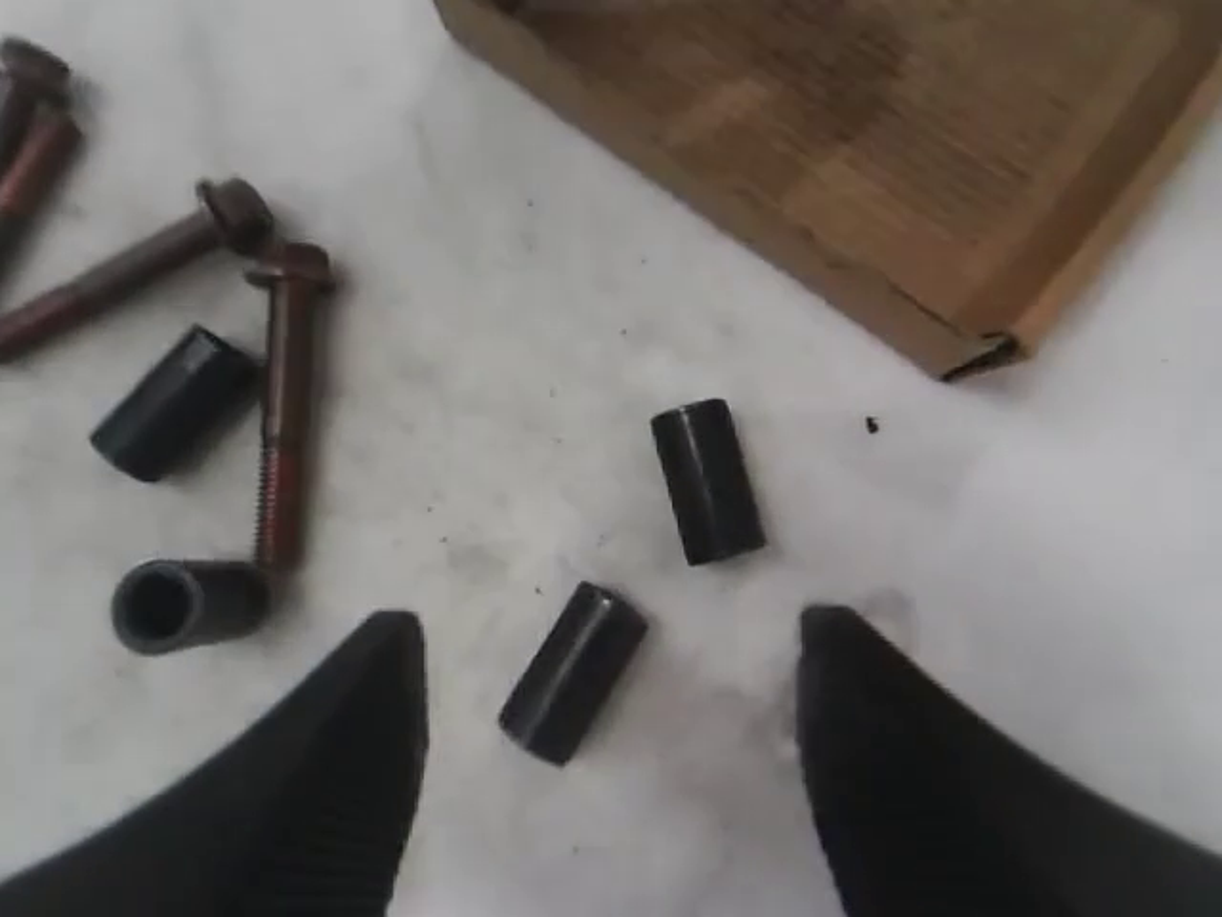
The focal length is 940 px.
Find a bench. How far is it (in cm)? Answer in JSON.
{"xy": [480, 287], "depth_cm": 22.7}
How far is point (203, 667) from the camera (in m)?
0.213
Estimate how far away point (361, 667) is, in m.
0.098
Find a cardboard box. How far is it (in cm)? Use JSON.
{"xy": [802, 191], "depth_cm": 22.8}
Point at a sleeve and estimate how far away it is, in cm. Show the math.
Position in the image: (575, 673)
Opposite edges: (527, 749), (622, 596)
Size in pixels = sqrt((622 - 527)^2 + (749 - 596)^2) = 180 px
Actual size ≈ 3.6 cm
Depth = focal length * actual size / size in pixels = 940 * 3.6 / 180 = 18.8 cm
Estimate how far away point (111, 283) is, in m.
0.219
